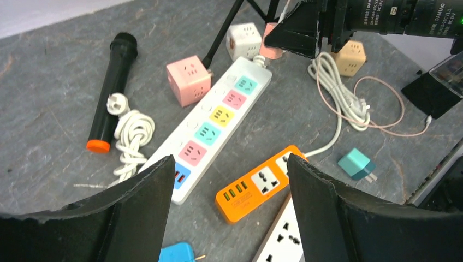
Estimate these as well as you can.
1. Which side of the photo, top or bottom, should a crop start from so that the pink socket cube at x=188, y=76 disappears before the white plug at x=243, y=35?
bottom
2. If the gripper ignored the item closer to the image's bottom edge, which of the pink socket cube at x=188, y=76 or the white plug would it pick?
the white plug
